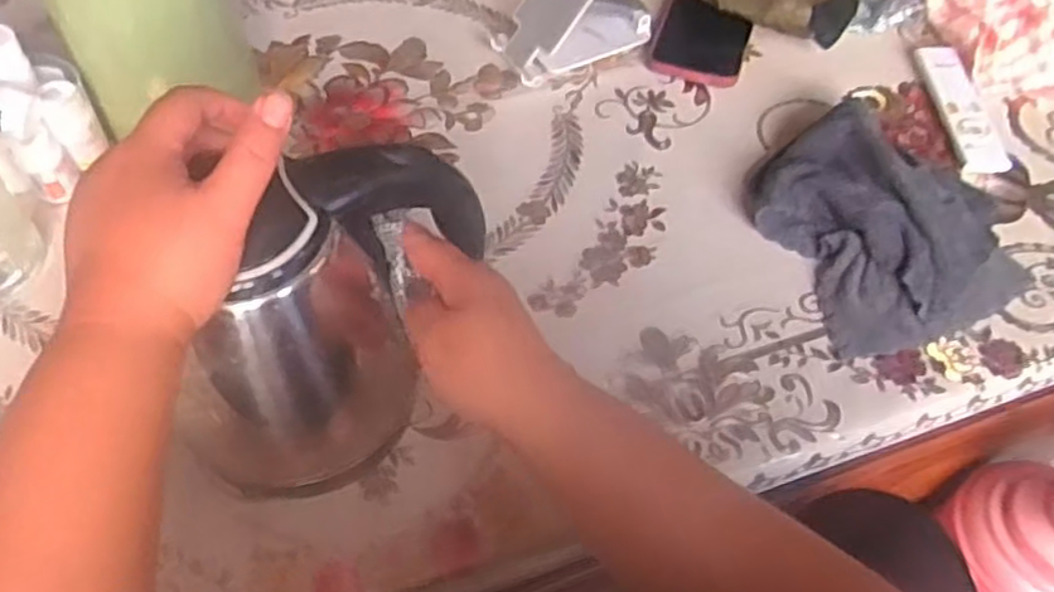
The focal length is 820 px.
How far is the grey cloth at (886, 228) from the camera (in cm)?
62.3
